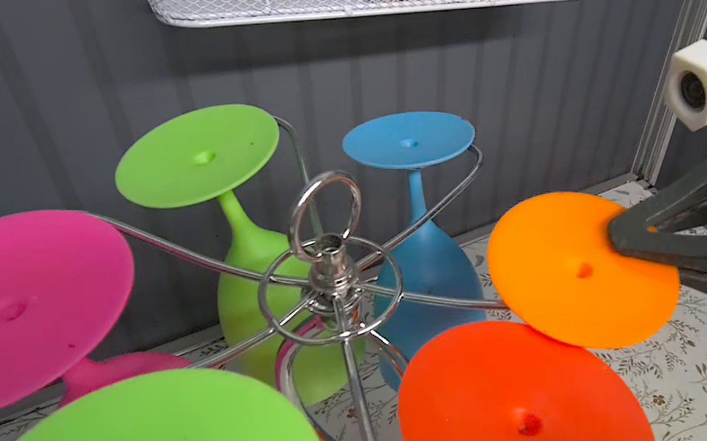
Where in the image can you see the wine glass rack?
(329, 269)

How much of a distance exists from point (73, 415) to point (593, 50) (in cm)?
75.6

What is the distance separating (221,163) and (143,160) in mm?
37

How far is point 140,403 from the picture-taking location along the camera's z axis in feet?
0.477

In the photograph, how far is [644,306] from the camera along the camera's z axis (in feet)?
0.524

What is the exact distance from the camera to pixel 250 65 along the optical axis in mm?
534

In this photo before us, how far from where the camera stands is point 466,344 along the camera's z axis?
0.507 feet

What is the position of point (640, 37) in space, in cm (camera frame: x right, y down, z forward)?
(46.3, -28.1, 72.3)

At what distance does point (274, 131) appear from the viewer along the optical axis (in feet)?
0.885

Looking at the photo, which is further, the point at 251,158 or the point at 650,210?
the point at 251,158

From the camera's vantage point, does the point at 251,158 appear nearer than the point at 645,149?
Yes

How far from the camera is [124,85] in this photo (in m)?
0.507

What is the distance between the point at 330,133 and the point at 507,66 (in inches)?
10.05

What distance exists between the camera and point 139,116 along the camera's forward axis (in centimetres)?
52.4

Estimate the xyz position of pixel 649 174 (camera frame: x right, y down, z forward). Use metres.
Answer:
(0.582, -0.087, 0.868)

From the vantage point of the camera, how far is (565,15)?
0.644 meters

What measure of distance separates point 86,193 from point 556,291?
48.7 centimetres

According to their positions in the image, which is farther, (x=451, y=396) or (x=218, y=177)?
(x=218, y=177)
